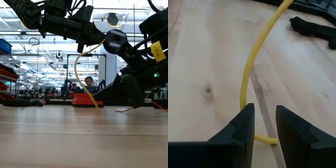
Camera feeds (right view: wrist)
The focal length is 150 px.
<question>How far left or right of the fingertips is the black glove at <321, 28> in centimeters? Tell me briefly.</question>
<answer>16.3 centimeters right, roughly.</answer>
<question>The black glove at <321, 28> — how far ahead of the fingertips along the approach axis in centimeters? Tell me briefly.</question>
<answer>Around 30.7 centimeters to go.</answer>
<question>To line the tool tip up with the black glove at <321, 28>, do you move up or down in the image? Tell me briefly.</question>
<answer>Camera frame says up.</answer>
